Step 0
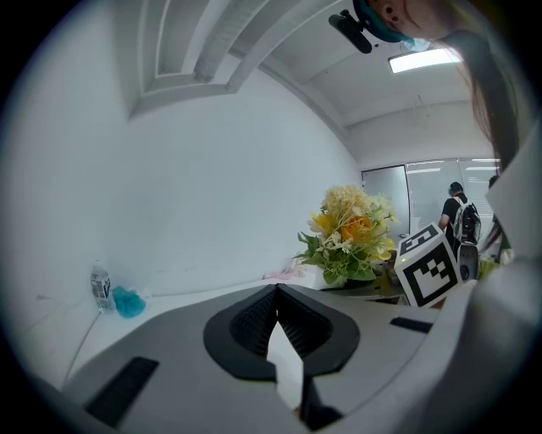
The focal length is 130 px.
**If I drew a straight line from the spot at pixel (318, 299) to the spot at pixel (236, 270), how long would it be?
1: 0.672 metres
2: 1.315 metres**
1

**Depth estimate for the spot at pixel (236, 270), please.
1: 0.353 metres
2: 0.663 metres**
2

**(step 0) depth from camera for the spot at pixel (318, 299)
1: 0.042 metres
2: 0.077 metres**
2

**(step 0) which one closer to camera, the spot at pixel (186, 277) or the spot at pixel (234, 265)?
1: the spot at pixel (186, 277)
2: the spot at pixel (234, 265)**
1

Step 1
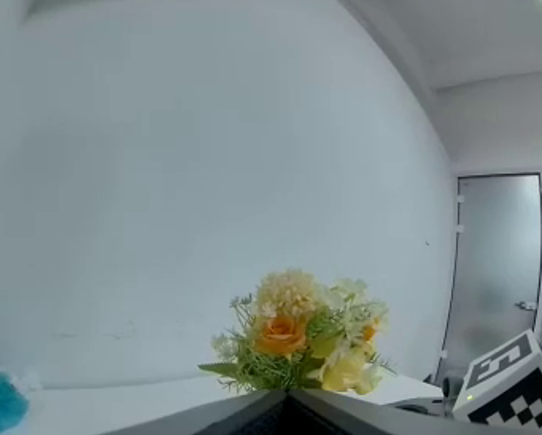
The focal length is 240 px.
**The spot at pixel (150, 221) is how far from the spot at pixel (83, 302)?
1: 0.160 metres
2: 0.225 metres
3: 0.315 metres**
2

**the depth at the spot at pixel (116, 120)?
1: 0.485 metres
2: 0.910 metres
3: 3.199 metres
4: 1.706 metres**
1

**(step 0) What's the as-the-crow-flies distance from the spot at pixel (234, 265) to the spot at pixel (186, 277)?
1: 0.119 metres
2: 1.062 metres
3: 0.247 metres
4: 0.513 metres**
3

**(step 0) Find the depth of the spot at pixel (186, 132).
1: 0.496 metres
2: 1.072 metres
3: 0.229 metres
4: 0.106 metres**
1

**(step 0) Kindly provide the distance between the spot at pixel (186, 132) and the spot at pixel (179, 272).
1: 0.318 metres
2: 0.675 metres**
2

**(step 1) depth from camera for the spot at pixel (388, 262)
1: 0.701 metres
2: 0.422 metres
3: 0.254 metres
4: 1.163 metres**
4

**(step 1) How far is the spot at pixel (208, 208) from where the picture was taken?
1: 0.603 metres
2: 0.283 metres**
1

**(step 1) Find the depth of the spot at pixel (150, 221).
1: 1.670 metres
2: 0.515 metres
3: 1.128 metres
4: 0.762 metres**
2

